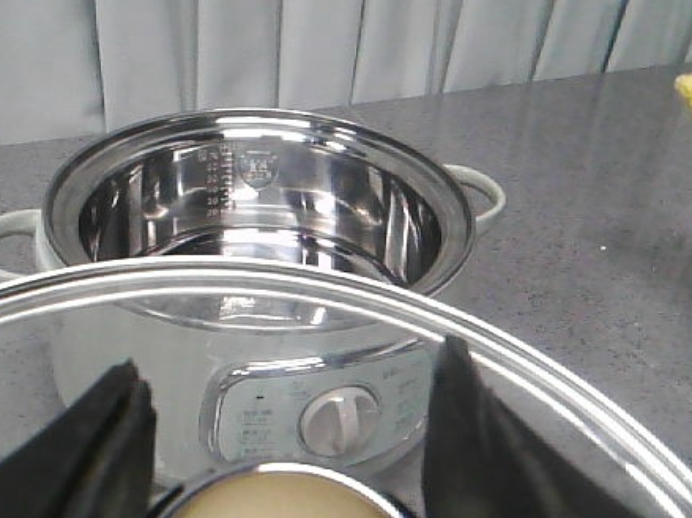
> Tell me the distance between the camera and the spot at <421, 413>. No need to be exact.
It's 0.39 m away.
> From the spot at <82, 21>, how far is the spot at <357, 317>? No need to be exact.
About 0.61 m apart.
> Guess how far the spot at <82, 21> is from the lens. No need to be exact.
The spot at <82, 21> sits about 0.70 m away.
> How far away from the viewer does the spot at <481, 282> sit? No need to be exact.
The camera is 0.62 m from the spot at <481, 282>.
> Give the depth of the spot at <544, 213> relative to the camera. No need to be exact.
0.72 m or so.
